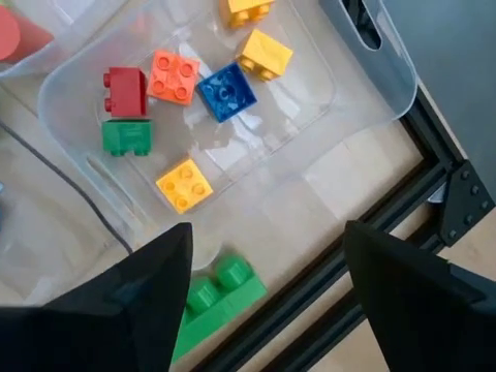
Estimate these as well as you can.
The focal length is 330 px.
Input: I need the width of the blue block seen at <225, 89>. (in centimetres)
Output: around 3.4 centimetres
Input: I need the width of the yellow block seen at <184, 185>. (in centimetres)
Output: around 3.2 centimetres
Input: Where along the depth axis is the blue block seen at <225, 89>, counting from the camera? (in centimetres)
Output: around 24.4 centimetres
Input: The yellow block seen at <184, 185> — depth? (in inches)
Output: around 9.9 inches
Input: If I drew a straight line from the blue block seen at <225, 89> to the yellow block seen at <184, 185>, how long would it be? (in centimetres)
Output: around 7.7 centimetres
